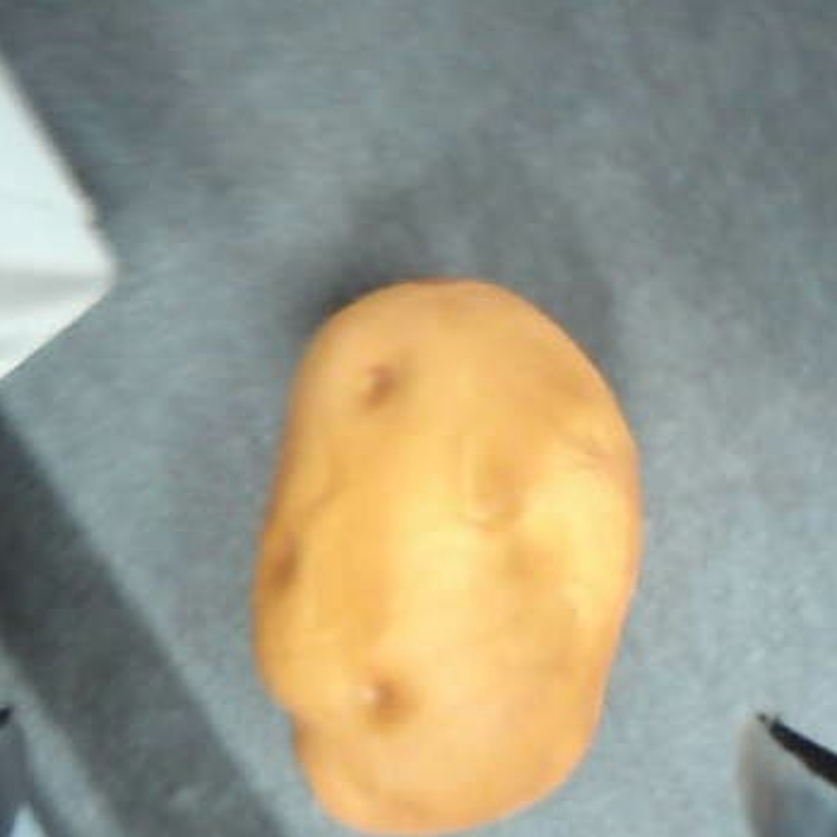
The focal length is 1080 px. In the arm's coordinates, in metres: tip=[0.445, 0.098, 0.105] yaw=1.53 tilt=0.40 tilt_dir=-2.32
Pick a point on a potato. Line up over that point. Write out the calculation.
Potato: pixel (446, 554)
Spot straight below the gripper: (463, 674)
Gap right in the picture ≈ -0.003 m
Gap up in the picture ≈ 0.019 m
Picture right, in the arm's axes = (cos(yaw), sin(yaw)) = (cos(1.53), sin(1.53)) = (0.041, 0.999)
Picture up, in the arm's axes = (-sin(yaw), cos(yaw)) = (-0.999, 0.041)
Move = gap right · picture right + gap up · picture up = -0.003 · (0.041, 0.999) + 0.019 · (-0.999, 0.041) = (-0.019, -0.002) m
Target = tip + move = (0.445, 0.098) + (-0.019, -0.002) = (0.426, 0.096) m
Length of the move = √((-0.019)² + (-0.002)²) = 0.019 m
Already lined up (within 0.02 m)? 0.019 < 0.02, so yes
